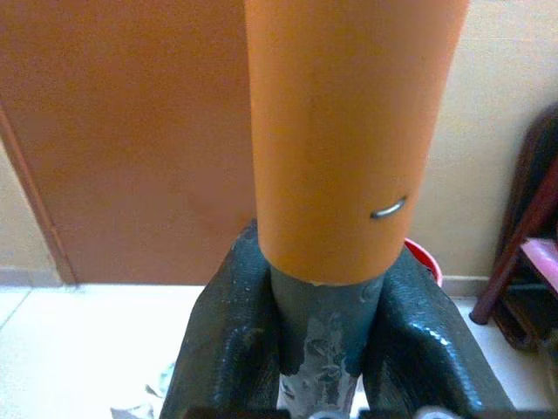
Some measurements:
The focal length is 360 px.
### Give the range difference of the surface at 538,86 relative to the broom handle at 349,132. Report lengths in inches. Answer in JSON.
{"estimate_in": 29.8}

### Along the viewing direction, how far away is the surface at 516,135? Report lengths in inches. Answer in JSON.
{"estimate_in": 34.2}

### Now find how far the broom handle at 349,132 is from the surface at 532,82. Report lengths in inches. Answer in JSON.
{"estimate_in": 38.5}

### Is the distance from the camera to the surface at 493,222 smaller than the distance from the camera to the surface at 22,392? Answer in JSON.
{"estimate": false}

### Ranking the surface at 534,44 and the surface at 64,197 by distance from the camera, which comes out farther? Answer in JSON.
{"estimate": "surface at 64,197"}

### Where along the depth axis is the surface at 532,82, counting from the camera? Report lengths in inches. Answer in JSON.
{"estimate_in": 31.6}

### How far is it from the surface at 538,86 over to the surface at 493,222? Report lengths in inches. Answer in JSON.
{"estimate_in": 14.8}

